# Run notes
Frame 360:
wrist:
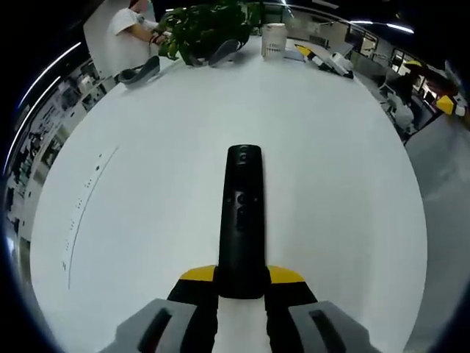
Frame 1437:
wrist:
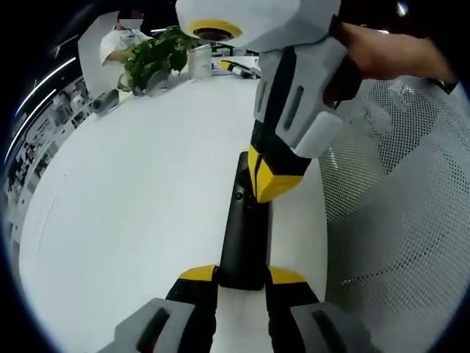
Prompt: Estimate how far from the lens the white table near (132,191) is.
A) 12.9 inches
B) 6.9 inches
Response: B

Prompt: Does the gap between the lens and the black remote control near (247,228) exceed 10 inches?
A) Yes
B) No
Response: B

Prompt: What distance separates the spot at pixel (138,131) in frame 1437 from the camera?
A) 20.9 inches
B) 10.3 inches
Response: B

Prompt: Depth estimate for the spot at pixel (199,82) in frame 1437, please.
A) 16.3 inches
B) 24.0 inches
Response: A

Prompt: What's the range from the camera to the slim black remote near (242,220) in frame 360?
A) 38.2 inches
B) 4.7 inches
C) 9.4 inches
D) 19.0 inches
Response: B

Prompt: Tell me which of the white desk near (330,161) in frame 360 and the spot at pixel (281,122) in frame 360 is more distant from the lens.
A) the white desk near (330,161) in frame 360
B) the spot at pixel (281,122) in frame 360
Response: B

